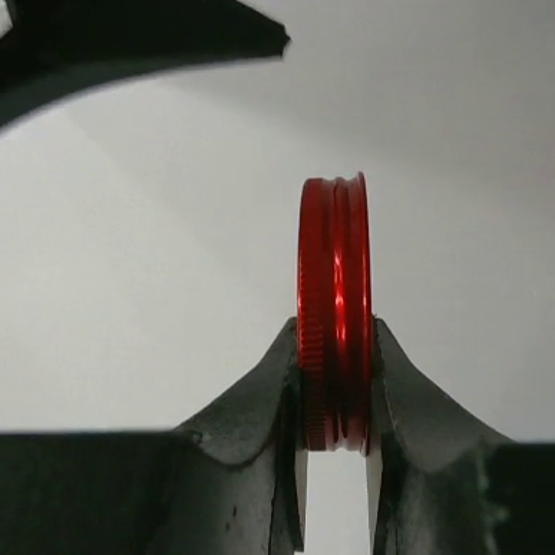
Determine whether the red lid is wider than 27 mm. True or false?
False
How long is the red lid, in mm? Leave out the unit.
55
